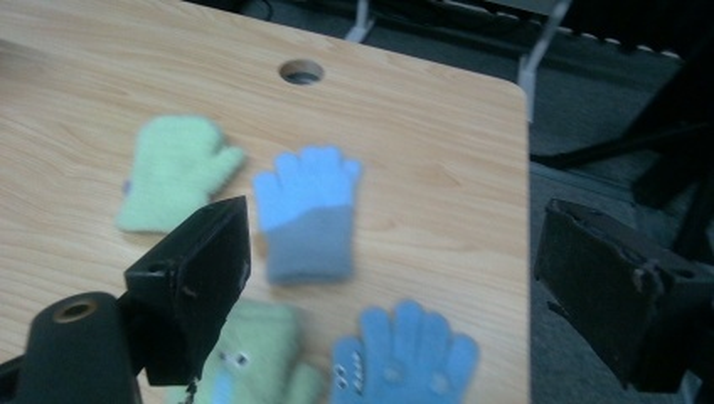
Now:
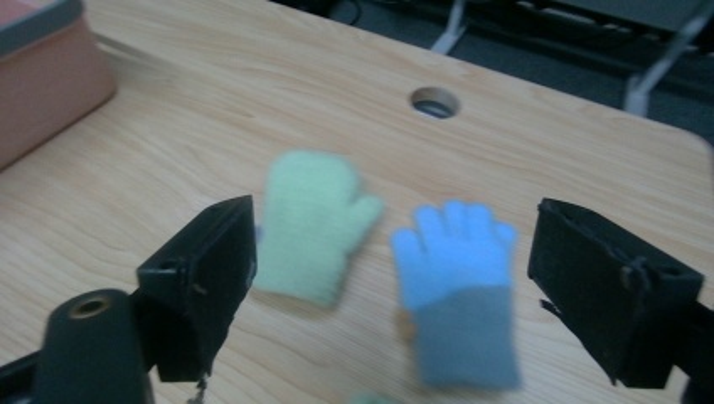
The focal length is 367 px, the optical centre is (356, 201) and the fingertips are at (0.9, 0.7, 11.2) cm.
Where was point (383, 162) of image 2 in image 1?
[250, 123]
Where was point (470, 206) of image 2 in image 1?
[323, 150]
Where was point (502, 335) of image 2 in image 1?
[341, 241]
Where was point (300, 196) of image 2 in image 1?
[166, 151]
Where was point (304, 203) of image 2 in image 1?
[170, 157]
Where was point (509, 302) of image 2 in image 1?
[351, 218]
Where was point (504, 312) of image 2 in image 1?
[345, 225]
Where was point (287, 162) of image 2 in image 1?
[154, 125]
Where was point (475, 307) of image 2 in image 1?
[320, 223]
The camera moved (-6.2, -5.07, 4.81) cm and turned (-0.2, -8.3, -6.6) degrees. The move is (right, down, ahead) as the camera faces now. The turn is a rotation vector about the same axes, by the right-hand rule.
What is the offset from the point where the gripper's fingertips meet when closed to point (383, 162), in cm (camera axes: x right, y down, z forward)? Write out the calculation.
In image 1: (250, 123)
Lens distortion: small
Corrected for the turn = (250, 123) rotated by (0.2, 8.3, 6.6) degrees = (315, 116)
Disparity in x = 315 - 383 = -68 px
Pixels from centre = 315 - 356 = -41 px
Depth = (focal length * move right - pixels from centre * move ahead) / disparity = (367 * (-6.2) - (-41) * 4.81) / (-68) = (-2275.4 - (-197.21)) / (-68) = -2078.19 / (-68) = 30.6 cm
Right of the camera = (x - centre x) * depth / focal length = (383 - 356) * 30.6 / 367 = 2.3 cm
Down from the camera = (y - centre y) * depth / focal length = (162 - 201) * 30.6 / 367 = -3.3 cm
From the fingertips = (right, down, depth) - fingertips = (2.3, -3.3, 30.6) - (0.9, 0.7, 11.2) = (1.4, -4.0, 19.4) cm
Between the fingers? no
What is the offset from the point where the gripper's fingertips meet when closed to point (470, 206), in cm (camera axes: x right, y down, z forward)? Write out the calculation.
In image 1: (323, 150)
Lens distortion: small
Corrected for the turn = (323, 150) rotated by (0.2, 8.3, 6.6) degrees = (382, 148)
Disparity in x = 382 - 470 = -88 px
Pixels from centre = 382 - 356 = 26 px
Depth = (focal length * move right - pixels from centre * move ahead) / disparity = (367 * (-6.2) - 26 * 4.81) / (-88) = (-2275.4 - 125.06) / (-88) = -2400.46 / (-88) = 27.3 cm
Right of the camera = (x - centre x) * depth / focal length = (470 - 356) * 27.3 / 367 = 8.5 cm
Down from the camera = (y - centre y) * depth / focal length = (206 - 201) * 27.3 / 367 = 0.4 cm
From the fingertips = (right, down, depth) - fingertips = (8.5, 0.4, 27.3) - (0.9, 0.7, 11.2) = (7.6, -0.3, 16.1) cm
Between the fingers? no
